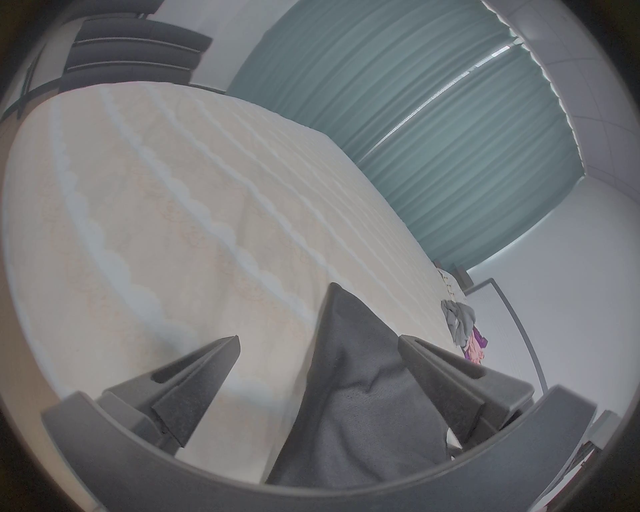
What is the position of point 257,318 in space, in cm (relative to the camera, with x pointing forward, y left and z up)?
(11.3, 4.3, -4.3)

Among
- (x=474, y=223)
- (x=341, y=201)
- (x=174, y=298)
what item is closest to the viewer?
(x=174, y=298)

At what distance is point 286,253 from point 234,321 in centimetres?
8.4

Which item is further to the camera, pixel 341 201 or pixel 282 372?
pixel 341 201

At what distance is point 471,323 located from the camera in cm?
56.4

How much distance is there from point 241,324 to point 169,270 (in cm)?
5.7

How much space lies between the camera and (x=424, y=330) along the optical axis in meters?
0.347

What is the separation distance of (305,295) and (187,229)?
112mm

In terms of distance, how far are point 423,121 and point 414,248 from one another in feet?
3.748

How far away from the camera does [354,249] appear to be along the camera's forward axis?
291mm

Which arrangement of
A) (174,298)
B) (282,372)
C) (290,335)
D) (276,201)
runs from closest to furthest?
(174,298) < (282,372) < (290,335) < (276,201)

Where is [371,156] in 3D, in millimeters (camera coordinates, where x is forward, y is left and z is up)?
(1368, -458, 883)

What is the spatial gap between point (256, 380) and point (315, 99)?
1.850m

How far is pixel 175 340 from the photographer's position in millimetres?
71

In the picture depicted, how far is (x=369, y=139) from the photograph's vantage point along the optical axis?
4.245 feet

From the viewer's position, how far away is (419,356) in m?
0.073

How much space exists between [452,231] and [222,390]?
2014 mm

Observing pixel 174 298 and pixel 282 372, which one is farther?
pixel 282 372

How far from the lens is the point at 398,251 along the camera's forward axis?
21.43 inches

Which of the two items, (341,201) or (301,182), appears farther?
(341,201)

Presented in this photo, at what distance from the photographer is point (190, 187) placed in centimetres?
12.4

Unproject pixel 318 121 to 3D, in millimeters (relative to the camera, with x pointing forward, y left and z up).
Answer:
(1316, 5, 1209)

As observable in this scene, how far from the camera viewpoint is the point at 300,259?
17.9 centimetres
